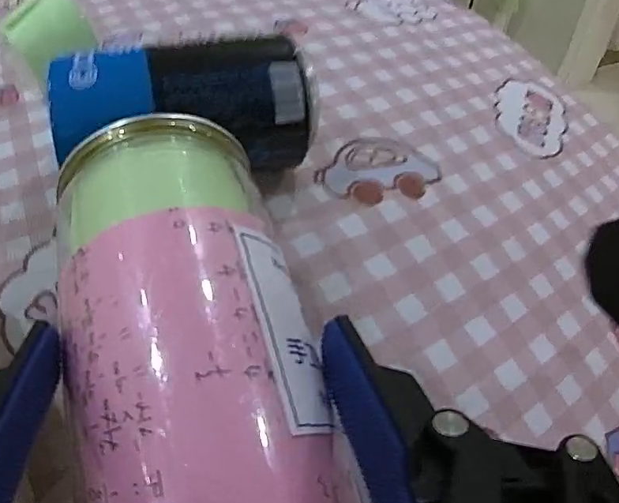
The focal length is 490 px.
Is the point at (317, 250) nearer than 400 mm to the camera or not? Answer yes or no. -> Yes.
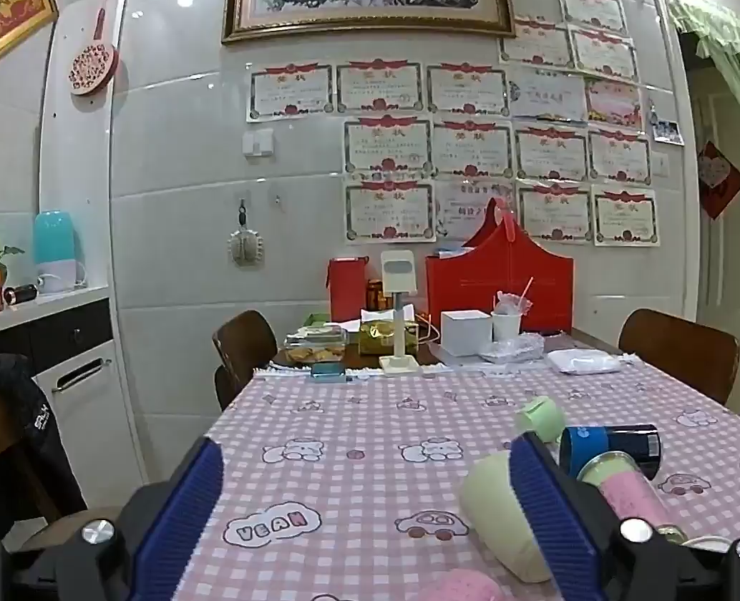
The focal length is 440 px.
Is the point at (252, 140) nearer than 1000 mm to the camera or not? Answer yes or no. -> No.
